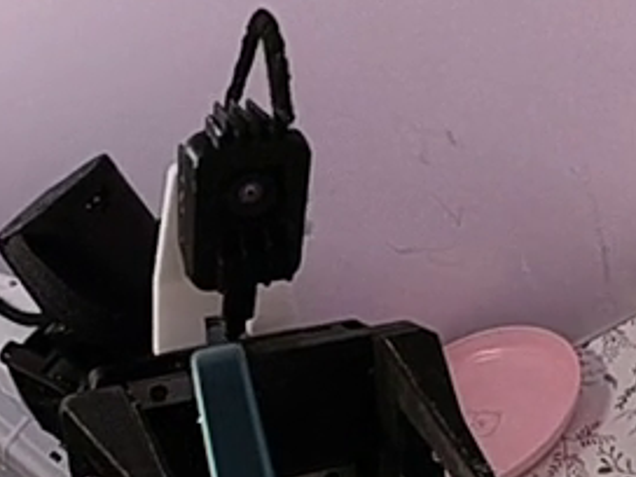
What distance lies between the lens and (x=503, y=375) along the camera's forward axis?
2.236 feet

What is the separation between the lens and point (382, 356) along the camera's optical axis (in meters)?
0.255

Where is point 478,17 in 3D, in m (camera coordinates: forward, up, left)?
(0.648, 0.188, -0.133)

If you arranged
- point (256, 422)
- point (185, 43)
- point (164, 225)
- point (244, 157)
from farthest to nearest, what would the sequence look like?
point (185, 43) → point (164, 225) → point (244, 157) → point (256, 422)

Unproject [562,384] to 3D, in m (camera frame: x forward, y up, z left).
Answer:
(0.618, -0.115, -0.198)

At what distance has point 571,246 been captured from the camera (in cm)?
72.4

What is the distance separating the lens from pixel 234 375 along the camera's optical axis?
4.13 inches

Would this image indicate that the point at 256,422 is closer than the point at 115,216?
Yes

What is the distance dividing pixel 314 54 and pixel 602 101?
0.257m

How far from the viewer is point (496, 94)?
673 mm

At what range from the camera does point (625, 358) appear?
625 mm

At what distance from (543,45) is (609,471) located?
1.171 feet

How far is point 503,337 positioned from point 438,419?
19.59 inches

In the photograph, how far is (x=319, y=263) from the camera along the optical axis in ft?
2.356

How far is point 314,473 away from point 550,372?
1.381ft

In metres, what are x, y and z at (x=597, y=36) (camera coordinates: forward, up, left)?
(0.657, 0.182, -0.241)

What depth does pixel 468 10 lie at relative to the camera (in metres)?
0.646

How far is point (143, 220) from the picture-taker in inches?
12.72

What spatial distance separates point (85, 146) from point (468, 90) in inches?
13.02

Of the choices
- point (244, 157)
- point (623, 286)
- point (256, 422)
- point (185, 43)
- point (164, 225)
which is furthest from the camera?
point (623, 286)

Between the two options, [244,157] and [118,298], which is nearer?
[244,157]

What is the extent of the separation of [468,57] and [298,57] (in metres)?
0.143
